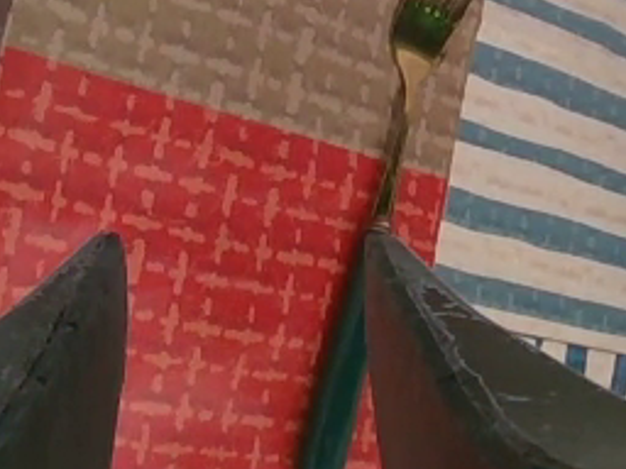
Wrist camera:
the spot at pixel 590,277 distance from viewpoint	36 cm.
farther from lens, the spot at pixel 492,284 or the spot at pixel 221,37	The spot at pixel 492,284.
the spot at pixel 353,96 z-depth	30 cm.
deeper object, the spot at pixel 575,323 vs the spot at pixel 30,406	The spot at pixel 575,323.
point-to-point distance the spot at pixel 590,277–the spot at pixel 575,323	2 cm.
point-to-point distance the spot at pixel 221,37–the spot at pixel 492,284	13 cm.
the spot at pixel 331,84 range from camera	30 cm.
